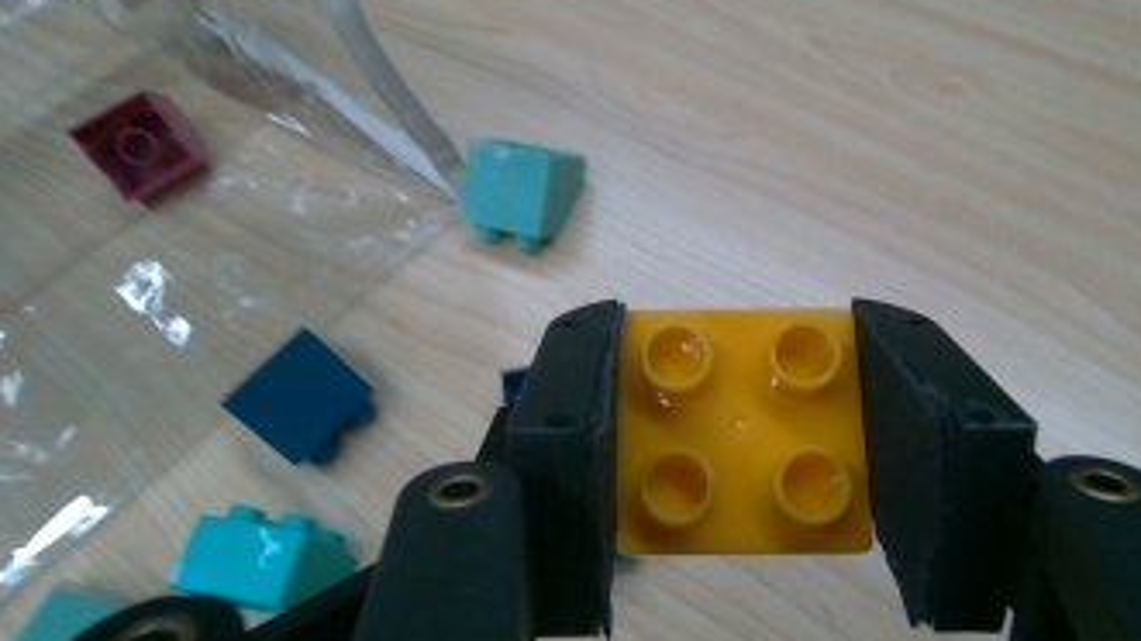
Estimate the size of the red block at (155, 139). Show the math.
True span ≈ 3.6 cm
Endpoints: (100, 171), (187, 122)
Apparent span = sqrt((187 - 100)^2 + (171 - 122)^2) = 100 px
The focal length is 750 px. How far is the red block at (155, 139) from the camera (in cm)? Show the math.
Distance from the camera = focal length * true span / apparent span = 750 * 3.6 / 100 = 27.0 cm
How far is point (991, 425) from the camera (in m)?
0.072
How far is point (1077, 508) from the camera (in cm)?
6.6
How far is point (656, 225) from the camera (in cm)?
27.0
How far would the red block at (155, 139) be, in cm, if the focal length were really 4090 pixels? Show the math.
Distance from the camera = focal length * true span / apparent span = 4090 * 3.6 / 100 = 147.2 cm
